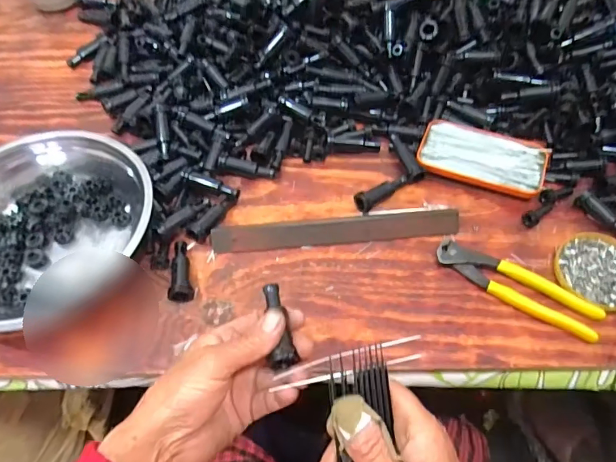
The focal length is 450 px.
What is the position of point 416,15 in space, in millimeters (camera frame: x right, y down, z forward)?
(147, -291, 596)

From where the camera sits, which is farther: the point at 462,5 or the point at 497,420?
the point at 497,420

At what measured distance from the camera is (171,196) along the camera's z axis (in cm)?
52.5

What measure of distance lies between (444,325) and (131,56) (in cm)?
56.4

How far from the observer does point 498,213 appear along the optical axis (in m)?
0.495

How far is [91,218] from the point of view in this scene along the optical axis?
0.518 meters

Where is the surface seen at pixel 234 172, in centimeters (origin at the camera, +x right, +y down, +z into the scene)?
(-8.8, -7.0, 55.0)

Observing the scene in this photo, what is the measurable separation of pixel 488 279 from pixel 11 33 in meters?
0.817

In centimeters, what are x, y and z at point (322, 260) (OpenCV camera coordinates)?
(1.6, 3.1, 48.0)

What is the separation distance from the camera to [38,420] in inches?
35.86

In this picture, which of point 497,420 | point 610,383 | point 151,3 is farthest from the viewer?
point 497,420

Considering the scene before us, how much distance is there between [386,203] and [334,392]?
27.7cm

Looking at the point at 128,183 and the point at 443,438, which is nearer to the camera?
the point at 443,438

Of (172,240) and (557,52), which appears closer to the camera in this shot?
(172,240)

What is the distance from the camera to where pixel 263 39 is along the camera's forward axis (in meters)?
0.617

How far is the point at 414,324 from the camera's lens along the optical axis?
0.435m

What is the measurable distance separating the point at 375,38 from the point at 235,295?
0.376 m

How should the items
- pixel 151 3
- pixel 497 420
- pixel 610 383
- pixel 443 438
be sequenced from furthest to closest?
pixel 497 420 → pixel 151 3 → pixel 610 383 → pixel 443 438

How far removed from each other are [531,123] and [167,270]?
462 mm

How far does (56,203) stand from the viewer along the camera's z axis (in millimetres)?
524

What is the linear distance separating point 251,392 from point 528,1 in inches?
23.53

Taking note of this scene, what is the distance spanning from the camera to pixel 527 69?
549 millimetres

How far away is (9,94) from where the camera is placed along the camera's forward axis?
66.4 centimetres
